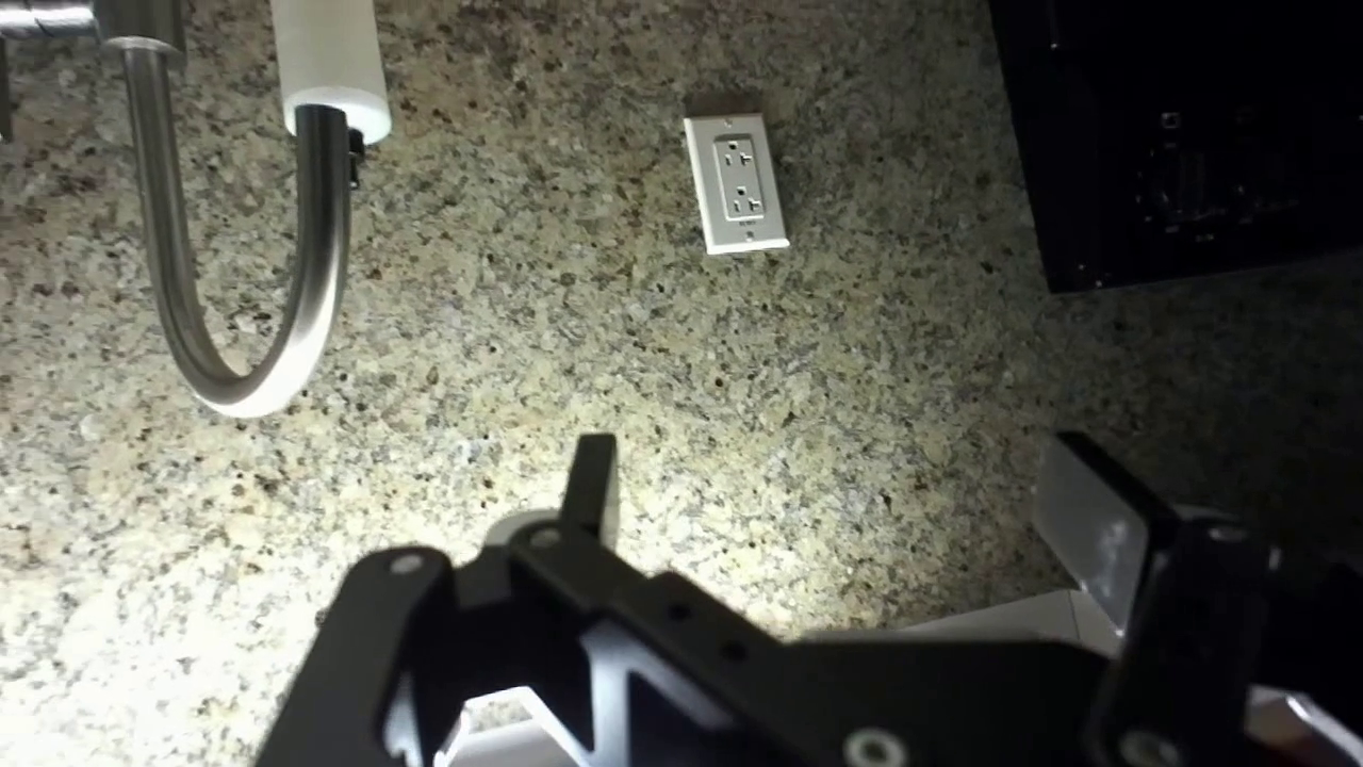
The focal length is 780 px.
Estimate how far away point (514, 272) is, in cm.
59.3
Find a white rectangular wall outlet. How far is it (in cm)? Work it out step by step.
Location: (726, 140)
Edge pixels: (723, 117), (748, 251)
Size in pixels = sqrt((748 - 723)^2 + (251 - 117)^2) = 136 px
Physical size: about 11.5 cm
Distance from the camera = focal length * physical size / size in pixels = 780 * 11.5 / 136 = 66.0 cm
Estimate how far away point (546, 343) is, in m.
0.591
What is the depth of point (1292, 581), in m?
0.112
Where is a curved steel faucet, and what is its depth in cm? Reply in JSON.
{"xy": [140, 35], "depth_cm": 48.7}
